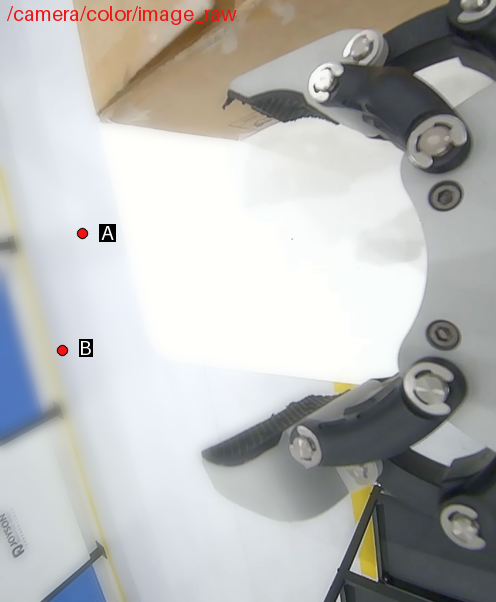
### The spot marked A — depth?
1.77 metres

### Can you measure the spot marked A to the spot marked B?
1.02 metres

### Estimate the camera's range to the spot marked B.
2.32 metres

